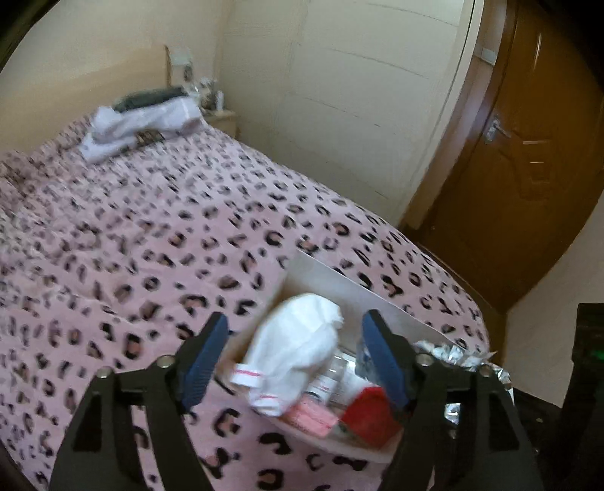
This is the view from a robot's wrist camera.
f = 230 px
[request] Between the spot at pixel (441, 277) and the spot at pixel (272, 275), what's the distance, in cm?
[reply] 40.2 cm
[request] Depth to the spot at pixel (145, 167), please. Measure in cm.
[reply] 55.5 cm
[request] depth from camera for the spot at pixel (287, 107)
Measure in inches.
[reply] 44.9 in
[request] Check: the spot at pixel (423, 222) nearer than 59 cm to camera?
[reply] no
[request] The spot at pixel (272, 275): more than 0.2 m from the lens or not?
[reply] yes
